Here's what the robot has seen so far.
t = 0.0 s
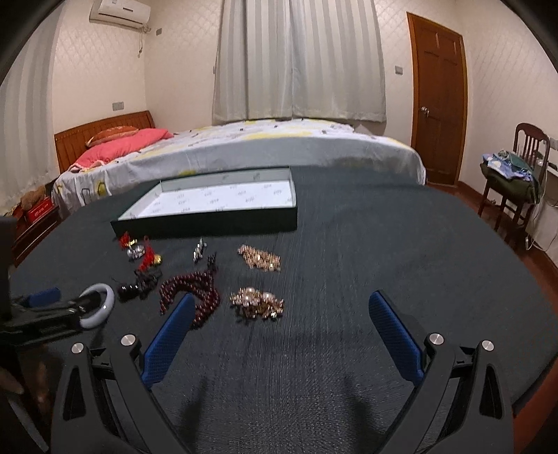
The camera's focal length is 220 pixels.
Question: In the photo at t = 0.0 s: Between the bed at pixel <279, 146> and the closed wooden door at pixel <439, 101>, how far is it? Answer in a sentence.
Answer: I get 223.7 cm.

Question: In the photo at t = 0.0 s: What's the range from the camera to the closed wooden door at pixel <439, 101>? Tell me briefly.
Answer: About 149.4 cm.

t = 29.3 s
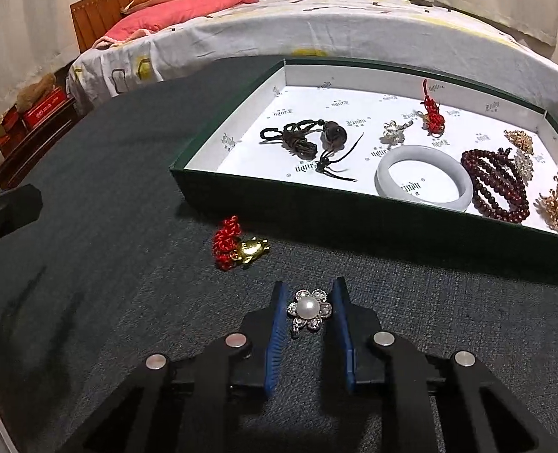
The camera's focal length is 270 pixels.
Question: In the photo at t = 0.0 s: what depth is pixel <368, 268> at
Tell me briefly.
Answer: Around 22.4 cm.

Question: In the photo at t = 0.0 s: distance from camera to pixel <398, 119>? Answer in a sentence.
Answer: I'd say 172.6 cm.

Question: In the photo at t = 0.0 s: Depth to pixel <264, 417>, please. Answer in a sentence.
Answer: The camera is 10.4 cm from pixel <264, 417>.

